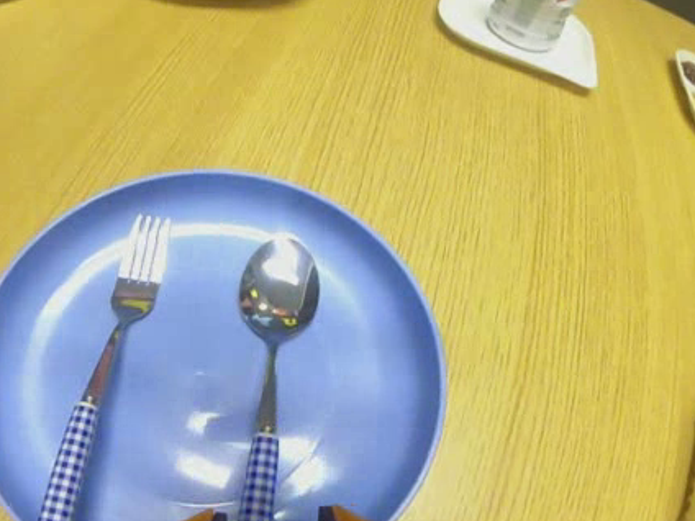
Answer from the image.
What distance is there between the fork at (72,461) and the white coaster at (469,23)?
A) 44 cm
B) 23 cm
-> A) 44 cm
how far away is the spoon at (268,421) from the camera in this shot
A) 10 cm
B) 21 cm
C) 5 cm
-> B) 21 cm
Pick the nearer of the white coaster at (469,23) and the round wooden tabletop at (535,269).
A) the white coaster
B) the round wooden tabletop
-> B) the round wooden tabletop
